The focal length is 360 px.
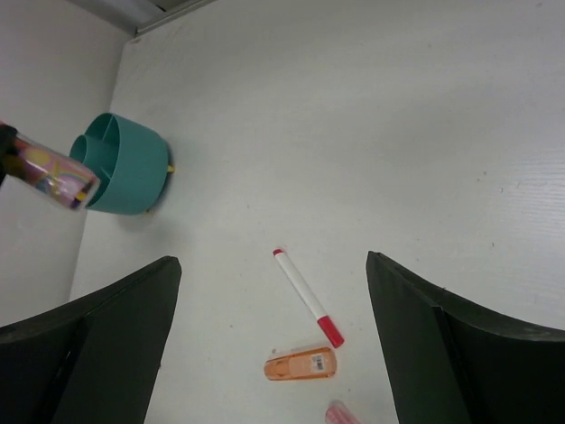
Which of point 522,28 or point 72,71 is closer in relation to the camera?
point 522,28

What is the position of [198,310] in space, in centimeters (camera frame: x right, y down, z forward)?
(-11.2, 13.1, 47.2)

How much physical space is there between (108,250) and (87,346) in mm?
630

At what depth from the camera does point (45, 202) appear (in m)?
0.692

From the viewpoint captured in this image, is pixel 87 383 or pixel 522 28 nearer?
pixel 87 383

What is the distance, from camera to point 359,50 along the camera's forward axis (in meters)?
0.388

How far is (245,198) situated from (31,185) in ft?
0.741

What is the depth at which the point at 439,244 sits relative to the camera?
0.992ft

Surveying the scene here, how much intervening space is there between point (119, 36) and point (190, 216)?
1.713 ft

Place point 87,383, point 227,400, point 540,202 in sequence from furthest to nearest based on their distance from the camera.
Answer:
point 227,400 → point 540,202 → point 87,383

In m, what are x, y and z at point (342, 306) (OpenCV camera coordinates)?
(0.059, 0.092, 0.347)

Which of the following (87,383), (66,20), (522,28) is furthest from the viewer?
(66,20)

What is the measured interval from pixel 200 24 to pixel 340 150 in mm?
382

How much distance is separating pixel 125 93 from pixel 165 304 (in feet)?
2.313

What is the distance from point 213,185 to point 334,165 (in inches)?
7.53

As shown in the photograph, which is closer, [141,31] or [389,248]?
[389,248]

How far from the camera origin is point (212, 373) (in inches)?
17.14

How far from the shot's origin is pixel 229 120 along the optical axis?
501 millimetres

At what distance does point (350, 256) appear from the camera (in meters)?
0.351

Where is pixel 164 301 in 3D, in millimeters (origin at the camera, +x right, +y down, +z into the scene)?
(-43, 33, 130)

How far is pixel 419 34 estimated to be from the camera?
1.144 ft

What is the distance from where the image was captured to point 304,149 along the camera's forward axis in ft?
1.347

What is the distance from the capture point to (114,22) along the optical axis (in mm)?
769
